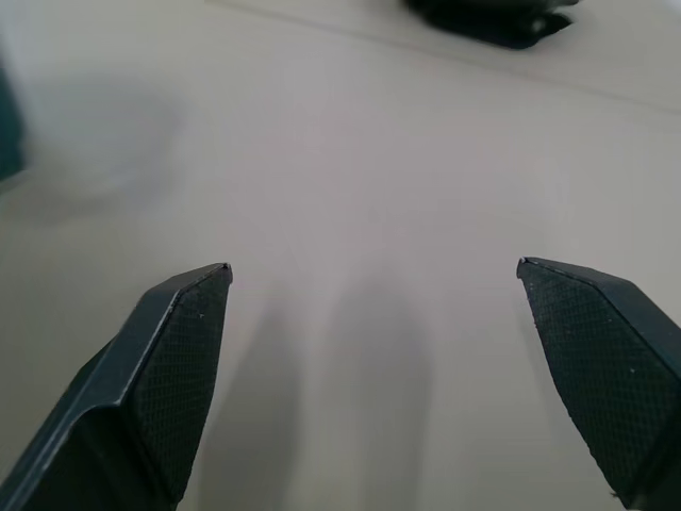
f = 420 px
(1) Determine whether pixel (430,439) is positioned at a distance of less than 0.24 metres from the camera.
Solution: Yes.
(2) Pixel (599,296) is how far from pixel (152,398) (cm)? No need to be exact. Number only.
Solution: 7
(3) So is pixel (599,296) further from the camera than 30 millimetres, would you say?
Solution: Yes.
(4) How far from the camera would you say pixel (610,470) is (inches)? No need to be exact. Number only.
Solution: 3
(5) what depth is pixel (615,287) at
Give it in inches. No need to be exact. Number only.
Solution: 3
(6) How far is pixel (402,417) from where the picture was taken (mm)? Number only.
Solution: 110
